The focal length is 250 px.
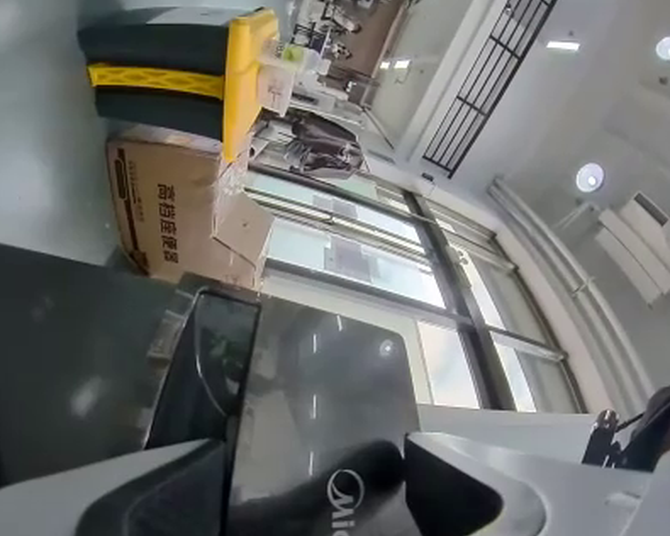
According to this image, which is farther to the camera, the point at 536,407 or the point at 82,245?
the point at 536,407

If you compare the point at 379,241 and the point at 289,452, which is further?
the point at 379,241

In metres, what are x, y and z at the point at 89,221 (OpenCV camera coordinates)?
(-0.952, -0.227, 0.767)

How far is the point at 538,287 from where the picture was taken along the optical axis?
11.266 feet

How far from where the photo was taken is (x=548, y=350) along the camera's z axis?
2.535 m

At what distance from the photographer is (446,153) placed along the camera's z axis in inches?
194.32

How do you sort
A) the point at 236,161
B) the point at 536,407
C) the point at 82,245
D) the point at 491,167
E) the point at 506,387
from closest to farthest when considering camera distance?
the point at 82,245 < the point at 236,161 < the point at 506,387 < the point at 536,407 < the point at 491,167

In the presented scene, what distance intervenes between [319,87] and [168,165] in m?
6.574

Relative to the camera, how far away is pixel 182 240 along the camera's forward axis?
1.034 m

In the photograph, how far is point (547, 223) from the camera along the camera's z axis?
4.309 metres

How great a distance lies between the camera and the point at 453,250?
2998mm

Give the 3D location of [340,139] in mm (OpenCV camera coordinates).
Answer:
(72, -1522, 2970)

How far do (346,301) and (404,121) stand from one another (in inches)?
175.04

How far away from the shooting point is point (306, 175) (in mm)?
3029

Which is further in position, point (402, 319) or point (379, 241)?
point (379, 241)

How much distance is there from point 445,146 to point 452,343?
4326 millimetres

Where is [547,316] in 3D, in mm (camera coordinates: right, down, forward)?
(3114, 584, 3157)

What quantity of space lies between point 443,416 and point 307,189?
2.670 metres

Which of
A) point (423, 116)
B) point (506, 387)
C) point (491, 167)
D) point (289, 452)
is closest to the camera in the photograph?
point (289, 452)

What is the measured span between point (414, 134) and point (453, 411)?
4.778 m

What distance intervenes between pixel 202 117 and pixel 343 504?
93.1 cm

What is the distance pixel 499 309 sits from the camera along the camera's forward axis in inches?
112.59

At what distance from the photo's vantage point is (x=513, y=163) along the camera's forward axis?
4.953 metres
